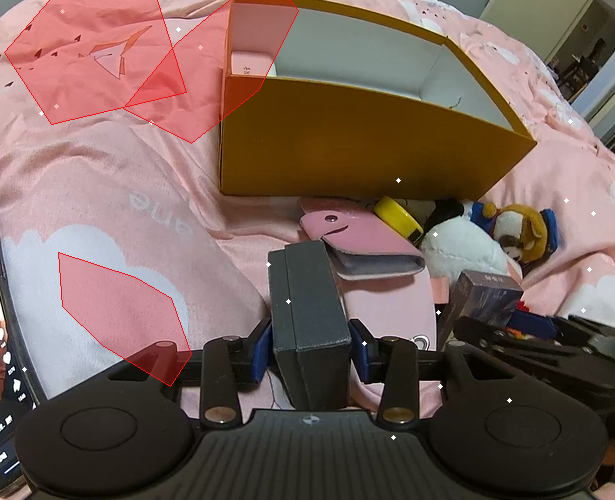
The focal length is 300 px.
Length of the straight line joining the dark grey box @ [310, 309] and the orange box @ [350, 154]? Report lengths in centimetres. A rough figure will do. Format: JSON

{"estimate_cm": 13}

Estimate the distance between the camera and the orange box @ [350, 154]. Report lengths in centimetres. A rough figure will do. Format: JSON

{"estimate_cm": 21}

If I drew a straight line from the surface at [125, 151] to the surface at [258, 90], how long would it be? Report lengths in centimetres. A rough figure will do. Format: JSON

{"estimate_cm": 9}

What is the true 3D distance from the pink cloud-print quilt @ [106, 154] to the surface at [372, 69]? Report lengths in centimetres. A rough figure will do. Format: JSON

{"estimate_cm": 34}

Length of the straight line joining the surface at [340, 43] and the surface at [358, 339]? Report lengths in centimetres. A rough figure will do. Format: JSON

{"estimate_cm": 34}

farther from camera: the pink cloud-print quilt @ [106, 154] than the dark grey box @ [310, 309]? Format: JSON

{"estimate": true}

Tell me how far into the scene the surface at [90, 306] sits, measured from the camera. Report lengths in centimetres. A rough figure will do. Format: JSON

{"estimate_cm": 9}

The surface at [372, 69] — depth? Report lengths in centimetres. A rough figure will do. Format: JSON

{"estimate_cm": 34}

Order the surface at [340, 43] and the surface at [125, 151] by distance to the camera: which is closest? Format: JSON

{"estimate": "surface at [125, 151]"}

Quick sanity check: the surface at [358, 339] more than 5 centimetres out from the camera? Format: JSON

{"estimate": true}

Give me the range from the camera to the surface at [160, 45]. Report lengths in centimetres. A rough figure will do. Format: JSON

{"estimate_cm": 29}

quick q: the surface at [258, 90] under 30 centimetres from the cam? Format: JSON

{"estimate": true}

